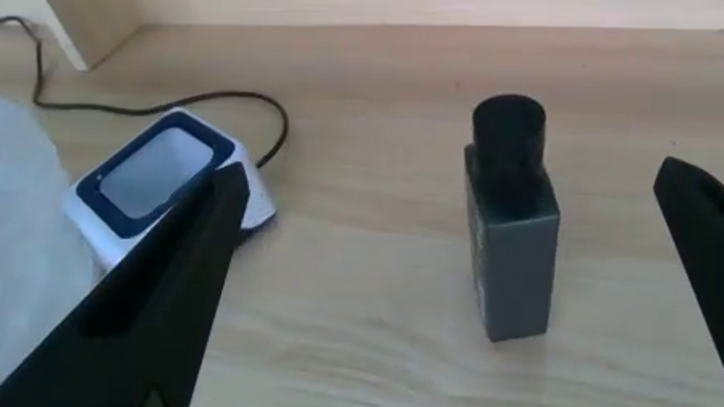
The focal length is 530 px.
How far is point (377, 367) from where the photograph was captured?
302mm

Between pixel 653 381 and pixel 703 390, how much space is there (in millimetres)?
24

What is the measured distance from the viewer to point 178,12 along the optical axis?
0.637 m

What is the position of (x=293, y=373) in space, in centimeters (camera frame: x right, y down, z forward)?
(-3.9, 9.8, 31.0)

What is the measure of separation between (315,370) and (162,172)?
174 mm

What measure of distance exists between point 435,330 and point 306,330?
0.263ft

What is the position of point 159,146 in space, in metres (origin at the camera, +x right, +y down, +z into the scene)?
(-0.143, -0.041, 0.390)

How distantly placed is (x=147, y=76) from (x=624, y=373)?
1.794 ft

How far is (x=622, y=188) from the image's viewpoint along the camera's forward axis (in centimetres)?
35.7

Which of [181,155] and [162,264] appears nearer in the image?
[162,264]

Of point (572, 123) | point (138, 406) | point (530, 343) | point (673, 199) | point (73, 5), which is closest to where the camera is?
point (138, 406)

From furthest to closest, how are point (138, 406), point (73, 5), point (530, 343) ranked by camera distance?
point (73, 5) → point (530, 343) → point (138, 406)

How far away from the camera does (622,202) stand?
348 millimetres

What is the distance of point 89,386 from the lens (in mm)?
71

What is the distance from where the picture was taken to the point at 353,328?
325 mm

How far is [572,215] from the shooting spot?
0.349m

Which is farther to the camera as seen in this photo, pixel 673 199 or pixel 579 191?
pixel 579 191

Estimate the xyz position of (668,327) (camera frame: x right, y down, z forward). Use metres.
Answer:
(0.173, 0.070, 0.281)

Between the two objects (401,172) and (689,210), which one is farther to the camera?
(401,172)

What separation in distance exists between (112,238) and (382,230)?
17.0 cm

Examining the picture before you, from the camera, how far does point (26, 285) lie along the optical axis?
0.333m

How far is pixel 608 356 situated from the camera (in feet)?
0.909

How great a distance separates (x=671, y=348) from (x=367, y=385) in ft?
0.553
